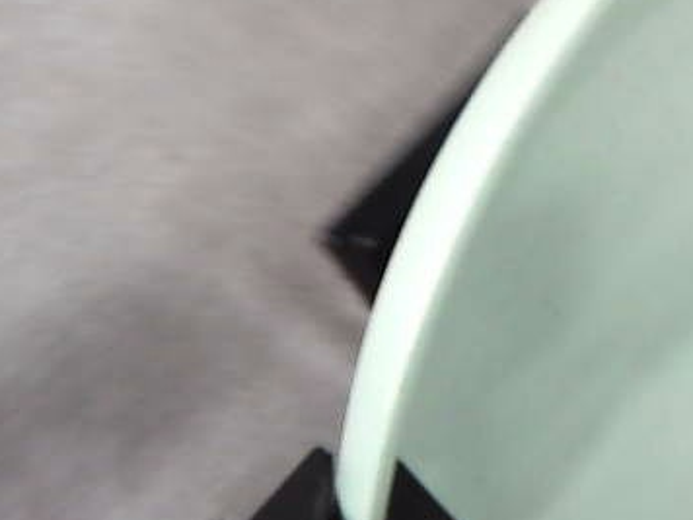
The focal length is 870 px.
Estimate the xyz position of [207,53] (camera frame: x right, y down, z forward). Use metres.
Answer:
(-0.072, -0.107, 0.455)

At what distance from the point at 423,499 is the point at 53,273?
36.6cm

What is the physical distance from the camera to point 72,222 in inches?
17.38

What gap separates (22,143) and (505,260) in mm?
392

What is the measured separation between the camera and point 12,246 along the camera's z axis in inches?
17.55

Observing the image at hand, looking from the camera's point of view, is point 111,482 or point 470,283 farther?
point 111,482

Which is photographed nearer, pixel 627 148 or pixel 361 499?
pixel 361 499

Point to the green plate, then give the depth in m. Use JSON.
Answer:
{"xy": [682, 308], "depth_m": 0.168}

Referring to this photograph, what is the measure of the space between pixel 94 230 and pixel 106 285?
3.1cm

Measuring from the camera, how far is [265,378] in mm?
389

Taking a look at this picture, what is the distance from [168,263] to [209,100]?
8.8 cm

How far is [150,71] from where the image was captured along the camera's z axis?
1.512 feet

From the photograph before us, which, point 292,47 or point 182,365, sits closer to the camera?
point 182,365

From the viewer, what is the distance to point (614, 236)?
5.83 inches

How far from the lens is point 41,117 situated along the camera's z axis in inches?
18.46

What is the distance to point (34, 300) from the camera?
0.432 m

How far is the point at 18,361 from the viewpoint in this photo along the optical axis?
1.388 feet

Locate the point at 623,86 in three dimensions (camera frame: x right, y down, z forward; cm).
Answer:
(4.1, -2.6, 13.0)
